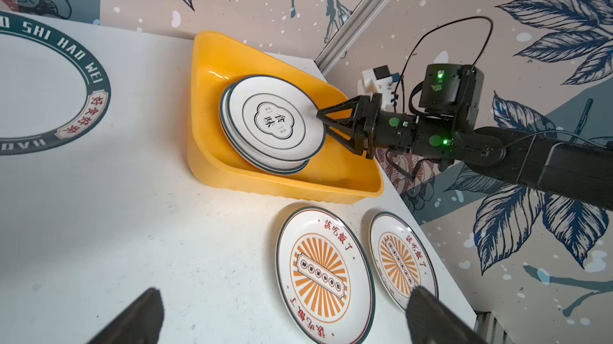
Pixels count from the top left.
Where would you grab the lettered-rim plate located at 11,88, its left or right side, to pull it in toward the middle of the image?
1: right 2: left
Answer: 1: right
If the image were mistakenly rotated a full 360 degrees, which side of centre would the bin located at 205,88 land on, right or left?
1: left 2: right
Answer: 1: left
